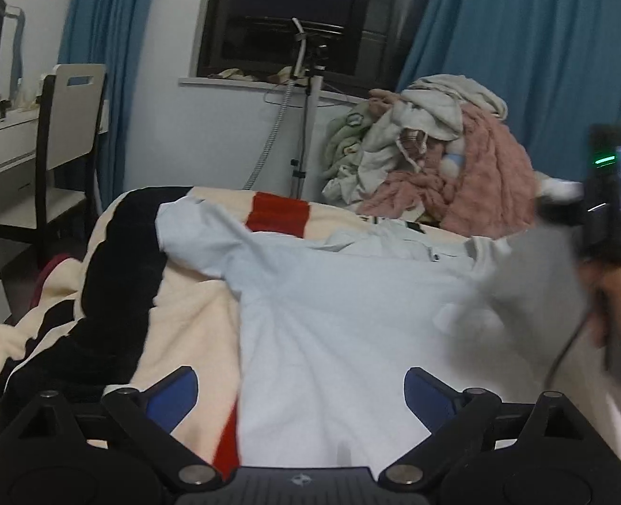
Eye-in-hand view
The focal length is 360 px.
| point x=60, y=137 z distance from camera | 0.9 m |
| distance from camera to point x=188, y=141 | 1.6 m |
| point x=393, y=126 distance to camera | 1.2 m |
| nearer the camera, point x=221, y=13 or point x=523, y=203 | Point x=523, y=203 |
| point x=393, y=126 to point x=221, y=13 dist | 1.1 m |
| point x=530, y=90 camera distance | 1.4 m |
